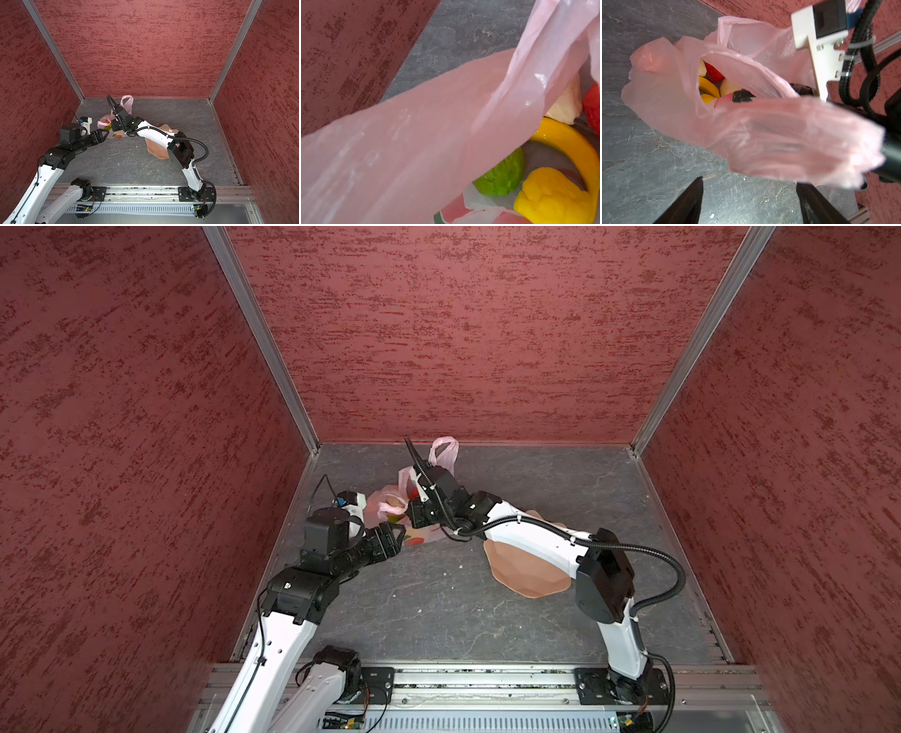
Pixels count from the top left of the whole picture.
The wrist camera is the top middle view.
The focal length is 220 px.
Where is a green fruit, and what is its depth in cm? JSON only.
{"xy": [501, 176], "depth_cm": 22.8}
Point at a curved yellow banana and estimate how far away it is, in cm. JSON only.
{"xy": [574, 146], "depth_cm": 23.5}
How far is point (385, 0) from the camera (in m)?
0.429
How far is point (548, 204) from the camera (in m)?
0.198
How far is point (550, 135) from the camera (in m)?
0.248
